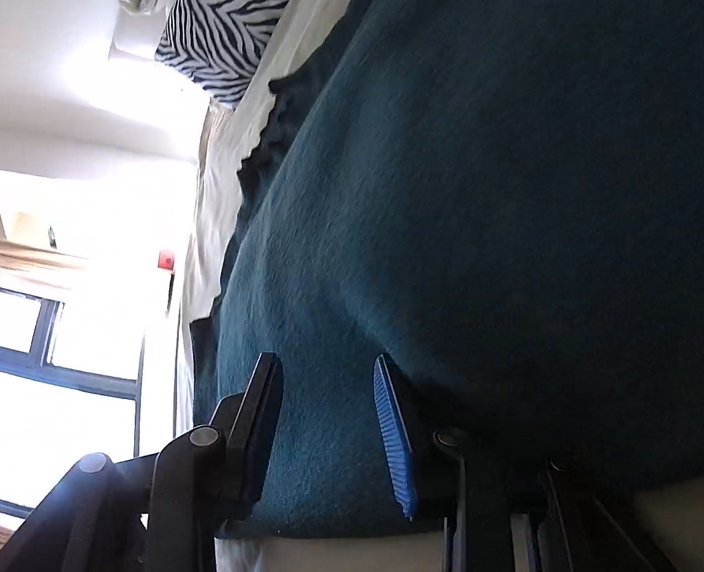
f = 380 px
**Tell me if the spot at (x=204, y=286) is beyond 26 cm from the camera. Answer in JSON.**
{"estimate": true}

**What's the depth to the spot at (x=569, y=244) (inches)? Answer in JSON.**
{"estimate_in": 3.0}

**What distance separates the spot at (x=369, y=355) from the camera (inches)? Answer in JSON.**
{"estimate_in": 5.5}

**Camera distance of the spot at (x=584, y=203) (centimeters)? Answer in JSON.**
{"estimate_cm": 7.1}

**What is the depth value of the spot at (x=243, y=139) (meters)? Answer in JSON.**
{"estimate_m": 0.508}

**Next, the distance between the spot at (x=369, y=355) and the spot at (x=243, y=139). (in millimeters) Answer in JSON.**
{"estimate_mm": 469}

